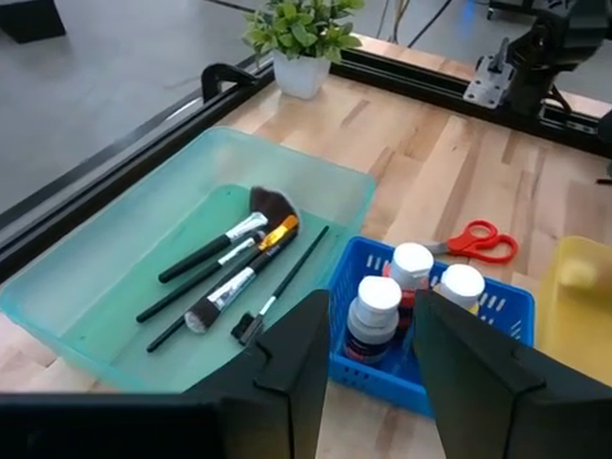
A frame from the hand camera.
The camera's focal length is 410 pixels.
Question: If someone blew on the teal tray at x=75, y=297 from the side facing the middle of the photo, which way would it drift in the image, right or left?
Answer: left

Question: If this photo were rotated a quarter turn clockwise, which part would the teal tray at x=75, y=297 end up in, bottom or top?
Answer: top

